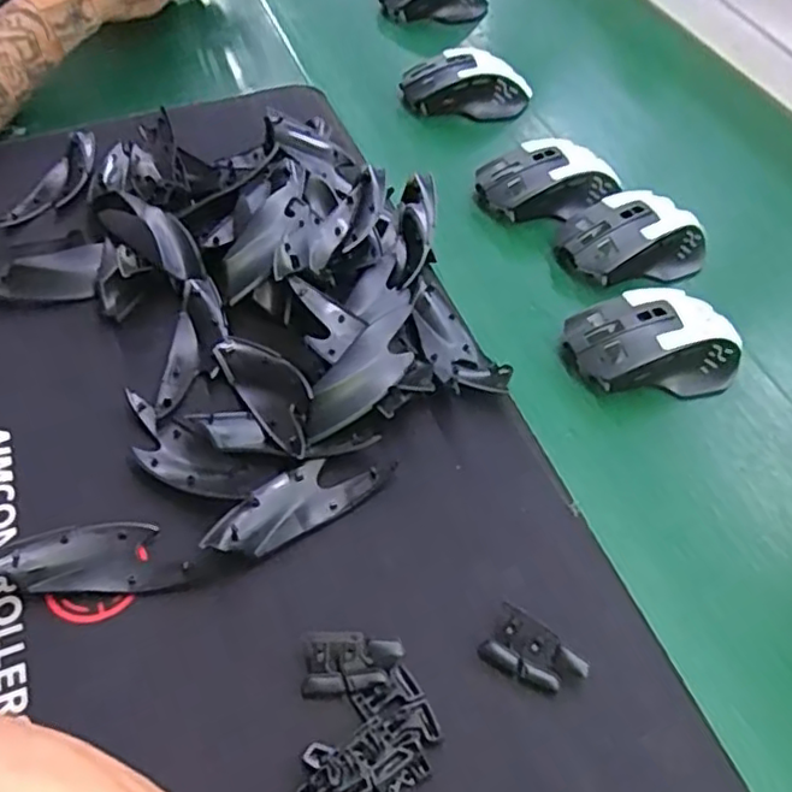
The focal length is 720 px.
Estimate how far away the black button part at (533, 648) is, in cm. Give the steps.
Opposite edges: (496, 624), (586, 678)
Physical size ≈ 4.6 cm
Size in the image = √((586 - 496)² + (678 - 624)²) = 105 px
Depth = focal length · physical size / size in the image = 720 · 4.6 / 105 = 31.5 cm
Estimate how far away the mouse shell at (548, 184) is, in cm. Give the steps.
Opposite edges: (483, 209), (593, 152)
Physical size ≈ 9.4 cm
Size in the image = √((593 - 483)² + (209 - 152)²) = 124 px
Depth = focal length · physical size / size in the image = 720 · 9.4 / 124 = 54.6 cm
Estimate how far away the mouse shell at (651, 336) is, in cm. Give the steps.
Opposite edges: (561, 333), (742, 349)
Physical size ≈ 11.2 cm
Size in the image = √((742 - 561)² + (349 - 333)²) = 182 px
Depth = focal length · physical size / size in the image = 720 · 11.2 / 182 = 44.3 cm
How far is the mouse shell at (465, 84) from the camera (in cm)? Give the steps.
Opposite edges: (400, 79), (532, 93)
Physical size ≈ 11.7 cm
Size in the image = √((532 - 400)² + (93 - 79)²) = 133 px
Depth = focal length · physical size / size in the image = 720 · 11.7 / 133 = 63.3 cm
